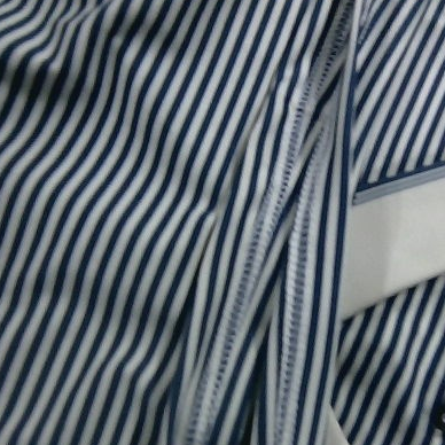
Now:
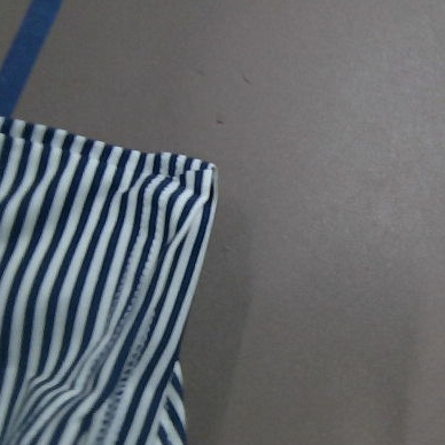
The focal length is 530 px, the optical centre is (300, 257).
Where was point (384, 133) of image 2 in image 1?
out of view
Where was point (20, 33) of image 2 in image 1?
out of view
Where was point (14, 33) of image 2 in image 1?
out of view
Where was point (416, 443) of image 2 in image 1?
out of view
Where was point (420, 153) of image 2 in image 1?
out of view
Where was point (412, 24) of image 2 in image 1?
out of view
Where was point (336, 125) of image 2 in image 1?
out of view
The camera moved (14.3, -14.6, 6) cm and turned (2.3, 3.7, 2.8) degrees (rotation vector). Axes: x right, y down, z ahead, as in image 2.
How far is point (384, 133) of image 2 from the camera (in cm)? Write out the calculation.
Match in image 1: out of view, so can't triangulate
Depth ≈ 22.0 cm
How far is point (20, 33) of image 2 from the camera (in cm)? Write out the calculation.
Match in image 1: out of view, so can't triangulate
Depth ≈ 19.5 cm
